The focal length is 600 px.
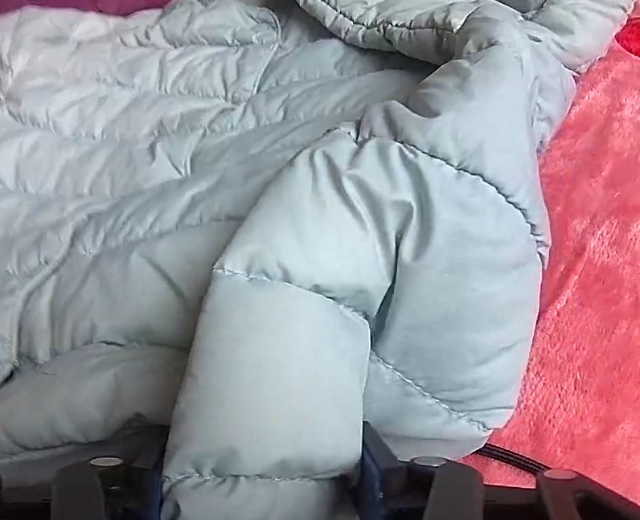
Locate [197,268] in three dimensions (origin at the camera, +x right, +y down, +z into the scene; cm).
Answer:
(-4.0, 0.2, 19.5)

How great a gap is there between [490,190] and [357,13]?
202 mm

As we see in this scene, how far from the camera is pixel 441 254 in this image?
0.144 metres

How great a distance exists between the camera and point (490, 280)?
145 mm

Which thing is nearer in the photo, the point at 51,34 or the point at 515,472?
the point at 515,472

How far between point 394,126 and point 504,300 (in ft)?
0.180

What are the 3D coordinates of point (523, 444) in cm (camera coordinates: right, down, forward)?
(6.0, 5.3, 16.2)

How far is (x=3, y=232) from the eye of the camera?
30.0 cm

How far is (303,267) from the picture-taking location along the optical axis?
13.9 centimetres

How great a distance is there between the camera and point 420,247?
0.475 ft

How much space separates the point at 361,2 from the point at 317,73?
0.054m

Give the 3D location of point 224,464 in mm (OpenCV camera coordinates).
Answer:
(-19, 41, 115)

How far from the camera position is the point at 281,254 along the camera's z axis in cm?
14.0

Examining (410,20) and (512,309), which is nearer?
(512,309)

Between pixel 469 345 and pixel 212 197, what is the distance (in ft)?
0.452

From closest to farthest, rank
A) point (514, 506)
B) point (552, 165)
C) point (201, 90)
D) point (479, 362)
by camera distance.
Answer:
point (514, 506)
point (479, 362)
point (552, 165)
point (201, 90)

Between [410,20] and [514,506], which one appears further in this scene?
[410,20]

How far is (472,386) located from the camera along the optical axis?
14.2cm

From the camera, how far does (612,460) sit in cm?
14.9

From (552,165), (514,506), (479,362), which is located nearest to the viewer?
(514,506)

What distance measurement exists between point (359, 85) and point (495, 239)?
0.518 feet

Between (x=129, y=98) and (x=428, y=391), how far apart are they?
273 mm

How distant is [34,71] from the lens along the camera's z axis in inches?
14.32
